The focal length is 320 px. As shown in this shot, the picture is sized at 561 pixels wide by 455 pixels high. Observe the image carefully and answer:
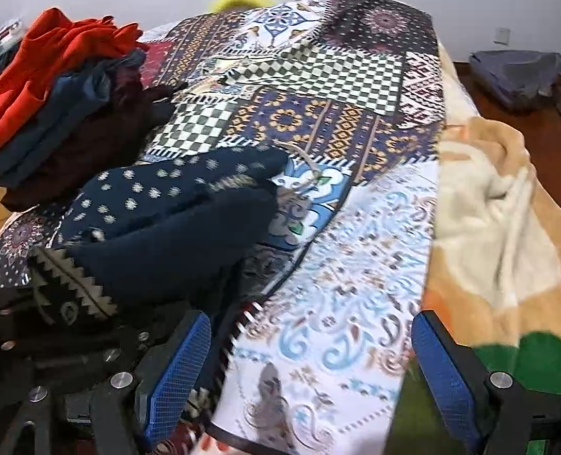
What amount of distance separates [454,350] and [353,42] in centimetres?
62.2

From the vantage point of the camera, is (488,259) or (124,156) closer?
(488,259)

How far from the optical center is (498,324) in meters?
0.15

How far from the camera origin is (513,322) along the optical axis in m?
0.15

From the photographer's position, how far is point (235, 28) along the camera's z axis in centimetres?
63.6

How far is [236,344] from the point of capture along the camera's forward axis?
17.9 cm

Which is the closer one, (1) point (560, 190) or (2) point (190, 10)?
(1) point (560, 190)

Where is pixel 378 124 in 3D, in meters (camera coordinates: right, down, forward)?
(0.128, -0.138, 0.396)

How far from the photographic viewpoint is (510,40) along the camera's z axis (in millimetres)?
1080

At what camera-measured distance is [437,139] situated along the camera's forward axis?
0.29 m

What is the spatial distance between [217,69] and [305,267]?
497 millimetres

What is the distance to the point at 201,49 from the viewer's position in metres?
0.62

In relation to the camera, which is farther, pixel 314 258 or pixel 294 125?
pixel 294 125

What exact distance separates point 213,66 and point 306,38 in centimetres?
18.9

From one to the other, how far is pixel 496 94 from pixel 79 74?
1421 mm

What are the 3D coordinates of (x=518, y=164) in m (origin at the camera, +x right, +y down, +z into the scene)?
(0.252, -0.070, 0.265)

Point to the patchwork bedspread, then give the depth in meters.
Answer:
[319, 100], 0.423 meters

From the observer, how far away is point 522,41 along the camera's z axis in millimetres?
1056
